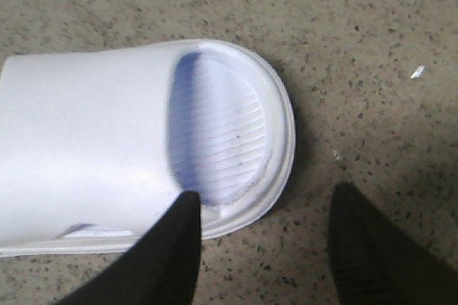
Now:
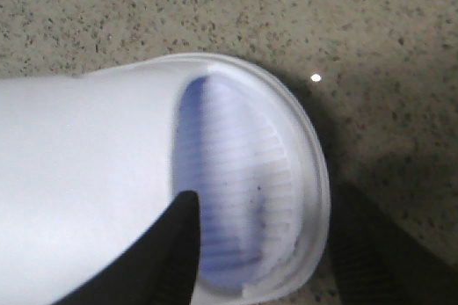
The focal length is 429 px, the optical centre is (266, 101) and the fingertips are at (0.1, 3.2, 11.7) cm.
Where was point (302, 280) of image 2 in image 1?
[271, 203]
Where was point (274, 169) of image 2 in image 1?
[251, 120]
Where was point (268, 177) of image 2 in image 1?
[245, 127]
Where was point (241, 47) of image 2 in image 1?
[228, 37]
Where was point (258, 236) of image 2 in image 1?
[235, 170]
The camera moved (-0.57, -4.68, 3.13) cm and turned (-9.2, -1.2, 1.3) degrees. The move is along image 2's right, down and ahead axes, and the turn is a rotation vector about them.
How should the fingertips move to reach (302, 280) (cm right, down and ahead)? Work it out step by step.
Same point in image 1: (271, 203)
Lens distortion: small
Without the rotation = (271, 203) rotated by (9.2, 1.2, -1.3) degrees = (281, 132)
Disparity in y = 132 - 280 = -148 px
Pixels from centre = 132 - 101 = 31 px
Depth = (focal length × move down - pixels from centre × move ahead) / disparity = (429 × (-4.68) - 31 × 3.13) / (-148) = (-2007.72 - 97.03) / (-148) = -2104.75 / (-148) = 14.2 cm
Right of the camera = (x - centre x) × depth / focal length = (302 - 266) × 14.2 / 429 = 1.2 cm
Down from the camera = (y - centre y) × depth / focal length = (280 - 101) × 14.2 / 429 = 5.9 cm
From the fingertips = (right, down, depth) - fingertips = (1.2, 5.9, 14.2) - (0.1, 3.2, 11.7) = (1.1, 2.7, 2.5) cm
Is that point where the fingertips would close? no
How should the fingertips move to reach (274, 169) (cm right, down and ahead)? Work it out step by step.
Same point in image 1: (251, 120)
Lens distortion: small
Without the rotation = (251, 120) rotated by (9.2, 1.2, -1.3) degrees = (260, 51)
Disparity in y = 51 - 169 = -118 px
Pixels from centre = 51 - 101 = -50 px
Depth = (focal length × move down - pixels from centre × move ahead) / disparity = (429 × (-4.68) - (-50) × 3.13) / (-118) = (-2007.72 - (-156.5)) / (-118) = -1851.22 / (-118) = 15.7 cm
Right of the camera = (x - centre x) × depth / focal length = (274 - 266) × 15.7 / 429 = 0.3 cm
Down from the camera = (y - centre y) × depth / focal length = (169 - 101) × 15.7 / 429 = 2.5 cm
From the fingertips = (right, down, depth) - fingertips = (0.3, 2.5, 15.7) - (0.1, 3.2, 11.7) = (0.2, -0.7, 4.0) cm
Is that point where the fingertips would close? no
